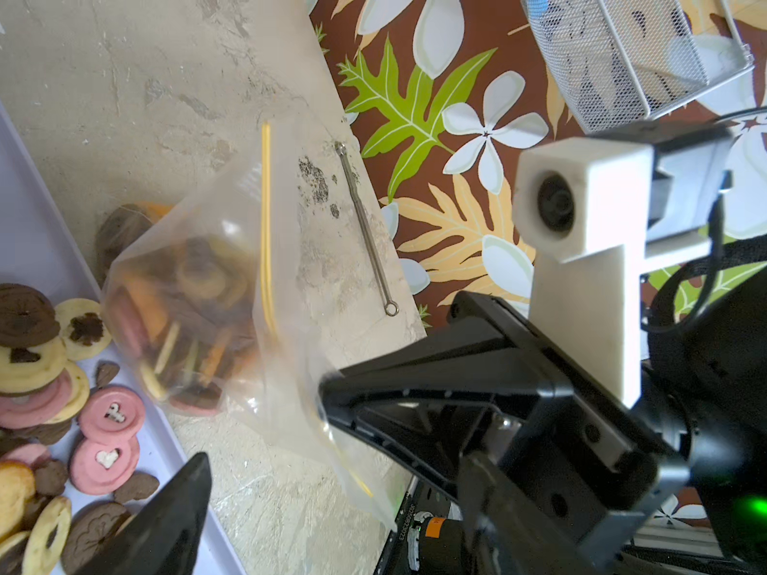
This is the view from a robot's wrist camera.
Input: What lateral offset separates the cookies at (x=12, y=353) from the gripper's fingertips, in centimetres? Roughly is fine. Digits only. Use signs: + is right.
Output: -14
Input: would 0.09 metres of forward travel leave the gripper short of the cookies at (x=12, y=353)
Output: No.
